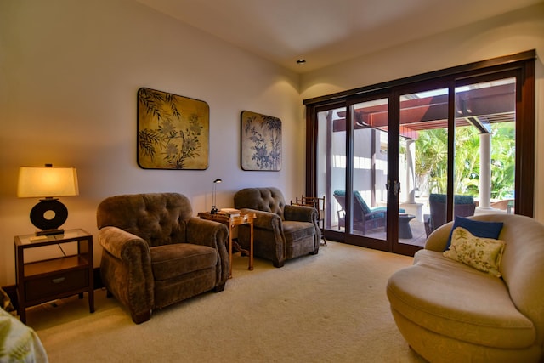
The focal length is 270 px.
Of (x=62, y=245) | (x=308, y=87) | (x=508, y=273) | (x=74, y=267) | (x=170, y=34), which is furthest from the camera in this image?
(x=308, y=87)

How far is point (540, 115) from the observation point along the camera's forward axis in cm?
299

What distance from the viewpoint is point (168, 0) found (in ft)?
9.70

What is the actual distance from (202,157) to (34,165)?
1.69m

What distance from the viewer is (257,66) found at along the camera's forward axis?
4367mm

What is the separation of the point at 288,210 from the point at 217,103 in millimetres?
1897

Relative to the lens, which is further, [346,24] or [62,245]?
[346,24]

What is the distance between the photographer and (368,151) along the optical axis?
4441 mm

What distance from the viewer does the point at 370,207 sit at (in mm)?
4398

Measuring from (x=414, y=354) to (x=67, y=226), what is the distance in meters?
3.06

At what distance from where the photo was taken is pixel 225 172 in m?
3.93

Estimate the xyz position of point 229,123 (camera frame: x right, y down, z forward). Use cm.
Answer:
(-61, -84, 399)

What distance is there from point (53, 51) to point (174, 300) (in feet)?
8.19

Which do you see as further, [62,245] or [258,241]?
[258,241]

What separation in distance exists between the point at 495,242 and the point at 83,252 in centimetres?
351

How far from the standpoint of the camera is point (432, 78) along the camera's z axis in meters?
3.67

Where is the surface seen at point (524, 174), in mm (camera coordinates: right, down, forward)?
(2832, -76, 3057)

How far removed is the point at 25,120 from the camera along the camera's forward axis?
237 cm

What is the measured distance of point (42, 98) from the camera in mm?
2445

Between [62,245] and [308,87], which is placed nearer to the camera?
[62,245]

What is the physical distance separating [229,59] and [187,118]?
1.20 meters

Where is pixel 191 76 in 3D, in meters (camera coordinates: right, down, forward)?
(-1.04, -1.35, 3.52)

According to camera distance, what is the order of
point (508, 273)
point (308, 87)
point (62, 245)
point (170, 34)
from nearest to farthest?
point (508, 273) < point (62, 245) < point (170, 34) < point (308, 87)
